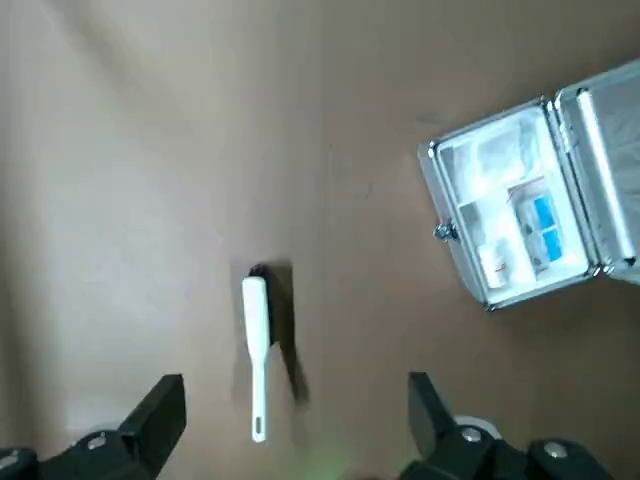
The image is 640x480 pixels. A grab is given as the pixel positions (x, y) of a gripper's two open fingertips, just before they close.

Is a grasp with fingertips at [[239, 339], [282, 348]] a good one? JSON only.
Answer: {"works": true}

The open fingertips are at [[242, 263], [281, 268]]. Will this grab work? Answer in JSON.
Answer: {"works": false, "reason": "slips"}

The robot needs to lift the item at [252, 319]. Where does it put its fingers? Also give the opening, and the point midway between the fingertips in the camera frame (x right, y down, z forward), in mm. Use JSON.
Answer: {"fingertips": [[244, 350], [281, 349]], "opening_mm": 65, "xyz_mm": [-100, 187, 667]}

